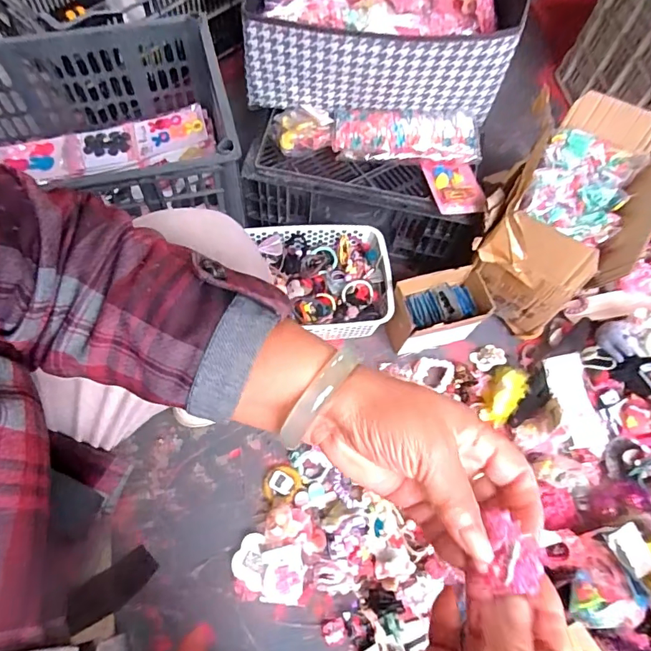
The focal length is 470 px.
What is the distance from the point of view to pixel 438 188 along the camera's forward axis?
74.3cm

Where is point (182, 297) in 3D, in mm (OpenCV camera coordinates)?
(-86, -17, 275)

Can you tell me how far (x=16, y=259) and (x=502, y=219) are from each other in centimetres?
63.1

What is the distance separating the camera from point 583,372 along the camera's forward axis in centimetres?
83.0

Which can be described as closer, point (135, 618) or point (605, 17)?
point (135, 618)

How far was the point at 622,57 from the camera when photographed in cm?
97.7

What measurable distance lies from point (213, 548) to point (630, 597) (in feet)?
1.837

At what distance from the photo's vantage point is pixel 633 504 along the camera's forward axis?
71.0cm

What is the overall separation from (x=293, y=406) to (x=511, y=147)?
3.367 feet

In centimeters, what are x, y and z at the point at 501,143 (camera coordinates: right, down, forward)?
(40.2, -42.2, 109.2)

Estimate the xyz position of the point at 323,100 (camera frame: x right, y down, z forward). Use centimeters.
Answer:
(-0.4, -37.8, 77.2)

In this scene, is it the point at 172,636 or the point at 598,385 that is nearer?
the point at 172,636

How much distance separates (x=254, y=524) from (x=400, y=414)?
1.790ft

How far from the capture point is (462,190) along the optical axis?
747 mm

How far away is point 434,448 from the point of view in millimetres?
246

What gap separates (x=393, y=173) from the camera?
0.787 metres

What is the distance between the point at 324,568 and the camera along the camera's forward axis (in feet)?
2.299

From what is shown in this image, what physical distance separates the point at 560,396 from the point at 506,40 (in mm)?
545

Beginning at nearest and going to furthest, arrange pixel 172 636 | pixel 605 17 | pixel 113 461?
pixel 113 461 → pixel 172 636 → pixel 605 17

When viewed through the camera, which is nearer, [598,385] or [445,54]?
[445,54]

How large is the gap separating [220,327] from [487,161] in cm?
102.1

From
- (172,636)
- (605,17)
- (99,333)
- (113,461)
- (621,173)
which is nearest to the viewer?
(99,333)

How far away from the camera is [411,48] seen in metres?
0.655
